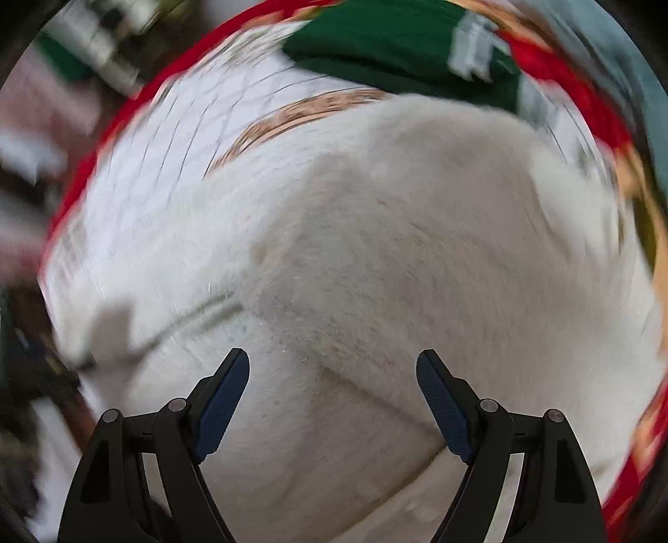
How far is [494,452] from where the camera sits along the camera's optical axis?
48 millimetres

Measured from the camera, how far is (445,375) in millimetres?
87

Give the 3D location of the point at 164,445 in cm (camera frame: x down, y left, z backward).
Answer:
(4.8, 4.8, -4.9)

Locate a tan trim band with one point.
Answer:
(301, 112)

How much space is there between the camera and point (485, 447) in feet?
0.17

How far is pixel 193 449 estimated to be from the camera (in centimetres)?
5.4

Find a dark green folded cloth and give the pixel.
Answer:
(397, 45)

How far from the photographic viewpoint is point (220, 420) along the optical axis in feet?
0.25

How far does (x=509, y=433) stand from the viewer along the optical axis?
0.05 m

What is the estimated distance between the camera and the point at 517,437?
0.172 feet

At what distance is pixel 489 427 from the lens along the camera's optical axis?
0.06 m
